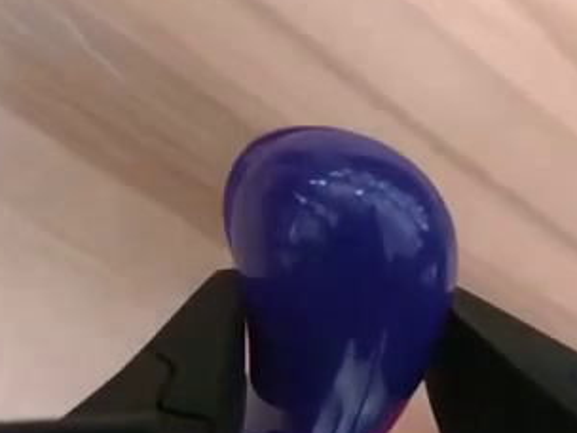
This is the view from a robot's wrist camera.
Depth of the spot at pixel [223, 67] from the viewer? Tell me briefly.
Around 5.5 in.
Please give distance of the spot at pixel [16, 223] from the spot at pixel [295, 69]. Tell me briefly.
Estimated: 2.9 in.
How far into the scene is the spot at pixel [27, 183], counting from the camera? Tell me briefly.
5.3 in or so.
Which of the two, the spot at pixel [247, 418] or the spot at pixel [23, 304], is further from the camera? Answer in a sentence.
It would be the spot at pixel [23, 304].
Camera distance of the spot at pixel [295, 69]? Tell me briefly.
Depth: 5.7 in.
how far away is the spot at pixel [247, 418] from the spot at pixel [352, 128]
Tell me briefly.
Best guess: 3.0 in.
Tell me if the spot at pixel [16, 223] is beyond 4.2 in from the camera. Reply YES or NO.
YES
